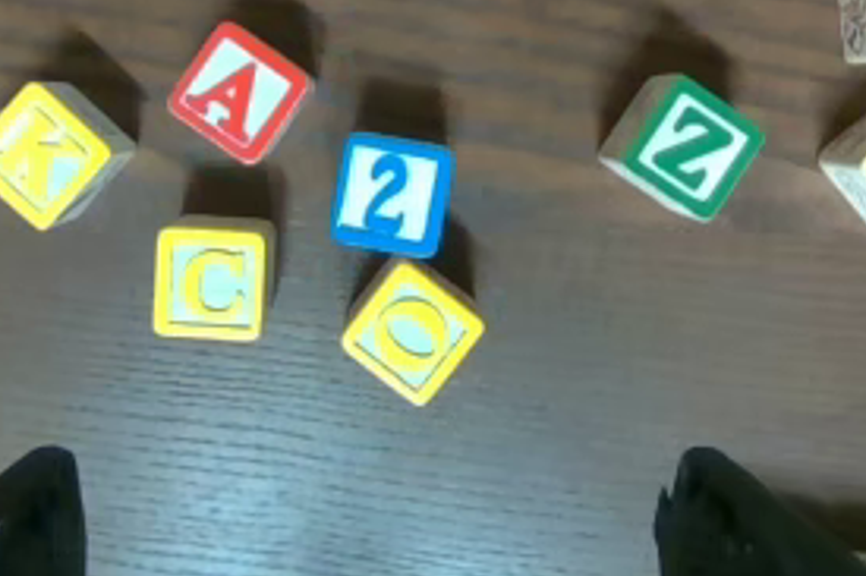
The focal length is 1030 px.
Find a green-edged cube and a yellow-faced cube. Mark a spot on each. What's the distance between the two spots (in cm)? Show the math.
Green-edged cube: pixel (681, 146), depth ≈ 27.6 cm
Yellow-faced cube: pixel (414, 322), depth ≈ 27.9 cm
Gap across the image ≈ 8.7 cm
Depth gap = 27.9 - 27.6 = 0.3 cm
Total distance = √(gap across the image² + depth gap²) = √(8.7² + 0.3²) = 8.7 cm
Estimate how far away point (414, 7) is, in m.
0.306
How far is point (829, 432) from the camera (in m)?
0.309
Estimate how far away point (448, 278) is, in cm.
30.9
